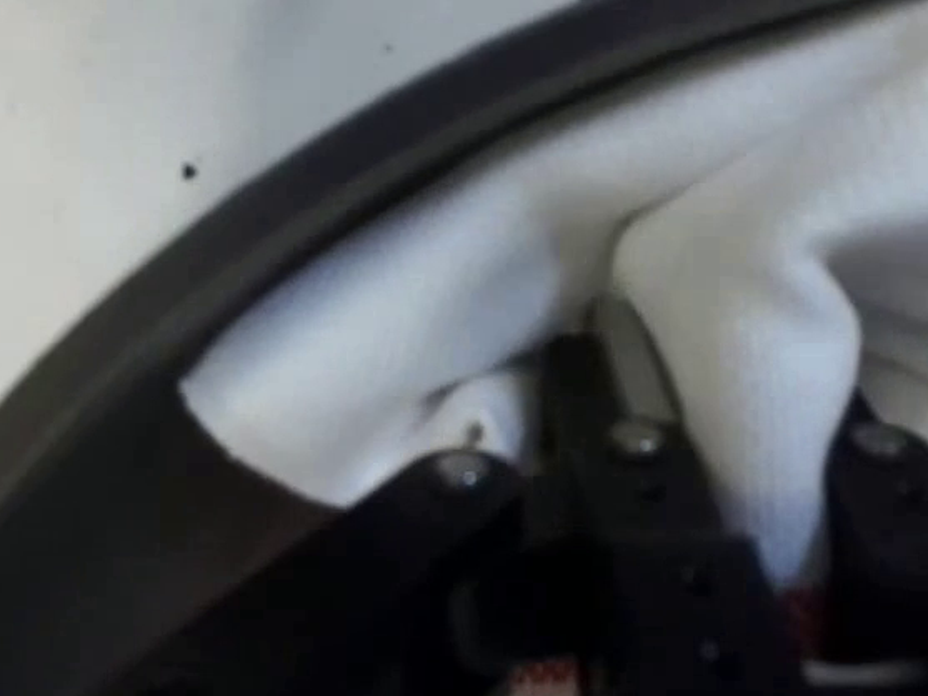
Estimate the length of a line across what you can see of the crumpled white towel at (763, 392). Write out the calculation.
True size ~ 5.6 cm
Endpoints: (688, 69), (806, 575)
Size in the image = sqrt((806 - 688)**2 + (575 - 69)**2) = 520 px
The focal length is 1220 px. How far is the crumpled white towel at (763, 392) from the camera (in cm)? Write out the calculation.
Depth = focal length * true size / size in the image = 1220 * 5.6 / 520 = 13.1 cm
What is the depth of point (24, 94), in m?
0.17
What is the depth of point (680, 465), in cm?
12.4
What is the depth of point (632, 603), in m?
0.10
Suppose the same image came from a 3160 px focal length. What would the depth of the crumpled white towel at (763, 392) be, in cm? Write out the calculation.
Depth = focal length * true size / size in the image = 3160 * 5.6 / 520 = 34.0 cm
